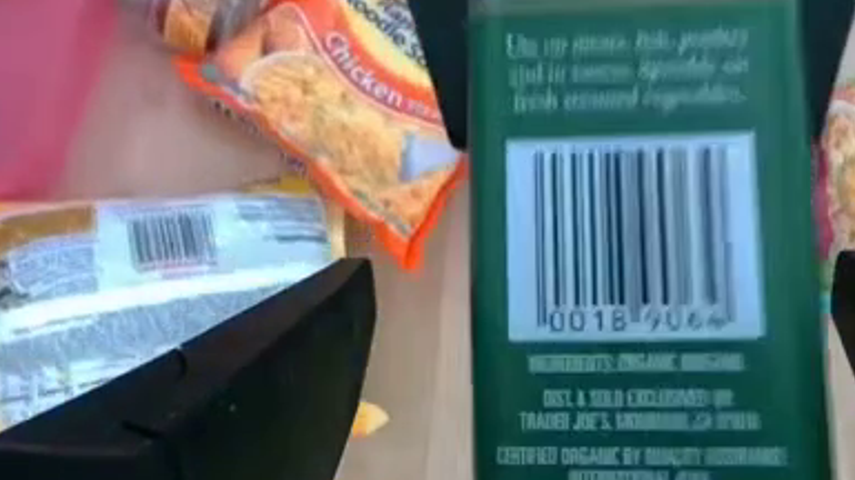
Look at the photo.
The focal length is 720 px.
How far ahead of your fingertips is the orange chicken ramen packet seen at [316, 74], counting only the way the gripper faces, in inches?
Roughly 8.8 inches
To center the gripper on the orange chicken ramen packet seen at [316, 74], go left or right?
Left
